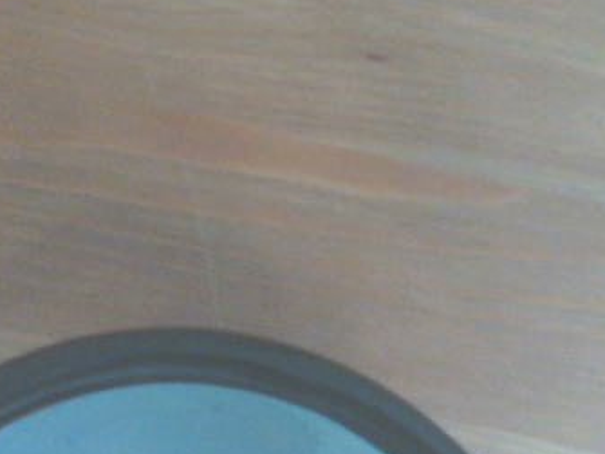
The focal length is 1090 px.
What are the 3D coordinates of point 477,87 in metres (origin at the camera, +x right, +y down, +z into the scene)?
(0.034, -0.027, 0.213)

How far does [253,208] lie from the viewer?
20.4cm

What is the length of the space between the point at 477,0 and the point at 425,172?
0.036m

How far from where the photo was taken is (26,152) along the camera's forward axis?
0.654ft

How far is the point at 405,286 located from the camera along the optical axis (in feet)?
0.675

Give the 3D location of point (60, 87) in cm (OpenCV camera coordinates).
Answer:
(-4.5, -2.6, 20.2)

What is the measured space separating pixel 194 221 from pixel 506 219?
0.195 feet

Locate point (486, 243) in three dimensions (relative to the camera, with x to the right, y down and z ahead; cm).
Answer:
(3.5, 0.3, 20.9)

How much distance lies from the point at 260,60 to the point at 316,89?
0.012 metres

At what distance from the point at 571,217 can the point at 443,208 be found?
2.5cm

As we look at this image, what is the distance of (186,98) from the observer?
0.205 m

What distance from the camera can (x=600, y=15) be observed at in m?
0.218

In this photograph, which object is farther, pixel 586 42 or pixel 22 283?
pixel 586 42

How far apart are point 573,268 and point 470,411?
0.111 feet

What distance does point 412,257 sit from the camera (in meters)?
0.207

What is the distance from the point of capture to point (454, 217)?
20.9 centimetres

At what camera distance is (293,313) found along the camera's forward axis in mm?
202

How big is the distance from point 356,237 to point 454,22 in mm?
47

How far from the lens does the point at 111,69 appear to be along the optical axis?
20.3 centimetres
